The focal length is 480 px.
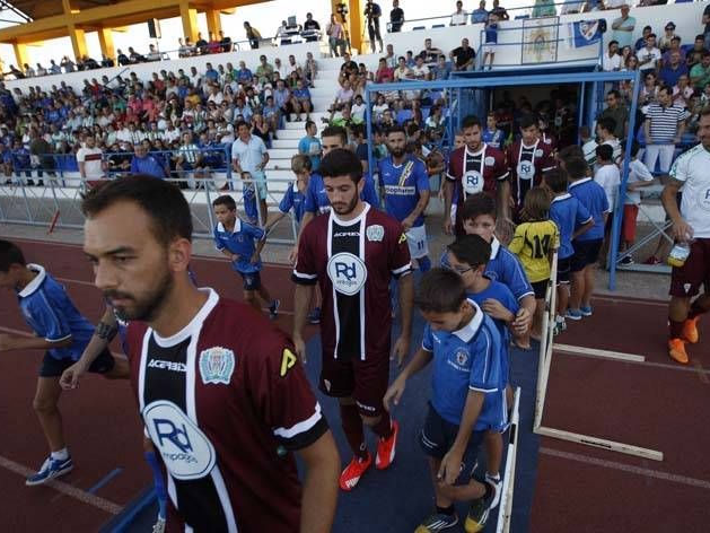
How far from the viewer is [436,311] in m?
2.39

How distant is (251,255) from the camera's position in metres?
5.94

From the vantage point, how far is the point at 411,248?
6072 mm

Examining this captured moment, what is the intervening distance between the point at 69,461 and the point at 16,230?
11.8 meters

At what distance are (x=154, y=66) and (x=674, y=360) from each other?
24.7 meters

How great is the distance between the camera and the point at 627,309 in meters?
6.14

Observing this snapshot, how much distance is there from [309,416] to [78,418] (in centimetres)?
443

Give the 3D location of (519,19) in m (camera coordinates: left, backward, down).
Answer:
(-5.23, -15.15, -7.82)

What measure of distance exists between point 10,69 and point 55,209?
27462mm

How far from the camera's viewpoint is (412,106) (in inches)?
518

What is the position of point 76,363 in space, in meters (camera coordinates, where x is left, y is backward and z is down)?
(2.02, -3.58, 0.70)

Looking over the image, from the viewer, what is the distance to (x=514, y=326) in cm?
297

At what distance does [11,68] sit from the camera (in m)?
31.4

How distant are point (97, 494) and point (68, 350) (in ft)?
3.94

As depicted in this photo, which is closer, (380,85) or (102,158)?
(380,85)

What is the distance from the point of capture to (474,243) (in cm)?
285

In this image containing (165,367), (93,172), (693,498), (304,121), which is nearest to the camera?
(165,367)

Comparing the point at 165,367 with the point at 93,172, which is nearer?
the point at 165,367

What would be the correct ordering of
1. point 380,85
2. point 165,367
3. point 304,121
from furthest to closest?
point 304,121 > point 380,85 > point 165,367

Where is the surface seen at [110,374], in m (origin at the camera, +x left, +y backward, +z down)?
(1.98, -4.00, 0.87)

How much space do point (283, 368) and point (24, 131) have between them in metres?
26.6

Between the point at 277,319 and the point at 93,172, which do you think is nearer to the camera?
the point at 277,319

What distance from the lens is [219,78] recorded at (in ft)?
67.6
